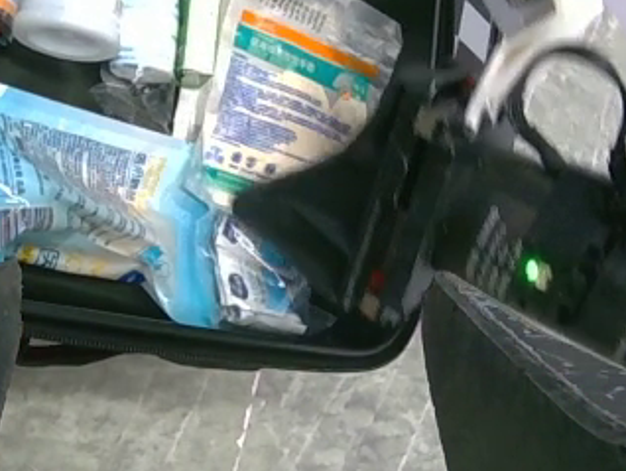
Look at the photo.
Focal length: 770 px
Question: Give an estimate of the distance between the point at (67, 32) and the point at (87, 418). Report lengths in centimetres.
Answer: 17.0 centimetres

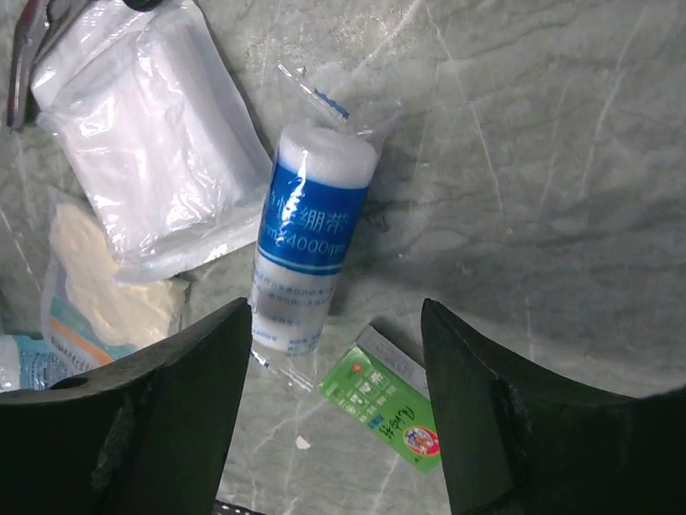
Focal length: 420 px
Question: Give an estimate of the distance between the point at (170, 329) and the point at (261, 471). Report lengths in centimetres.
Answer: 10.4 centimetres

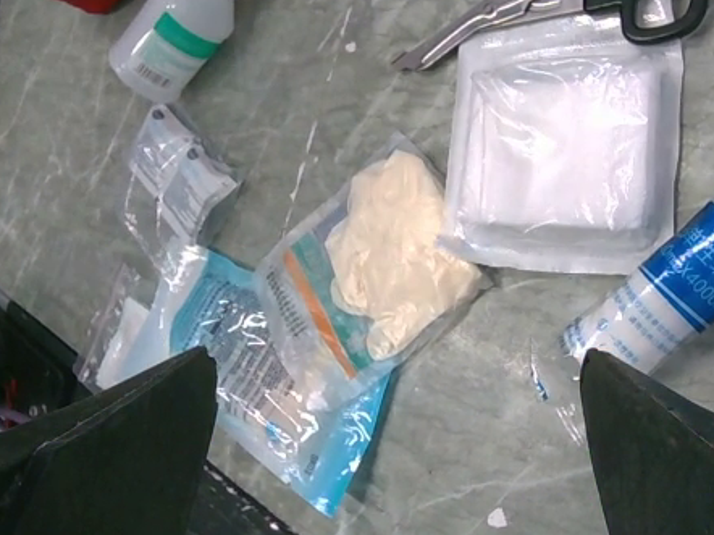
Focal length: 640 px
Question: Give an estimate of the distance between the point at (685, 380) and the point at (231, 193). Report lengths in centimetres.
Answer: 26.2 centimetres

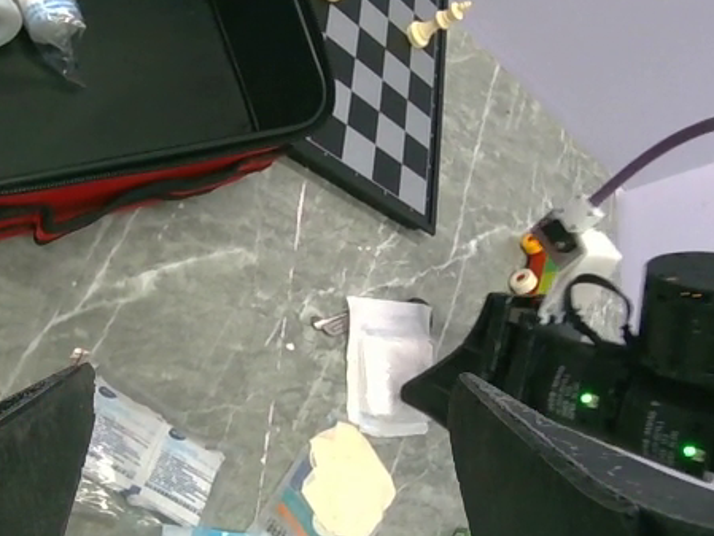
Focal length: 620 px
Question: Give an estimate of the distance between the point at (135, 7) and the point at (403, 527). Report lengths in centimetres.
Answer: 42.9 centimetres

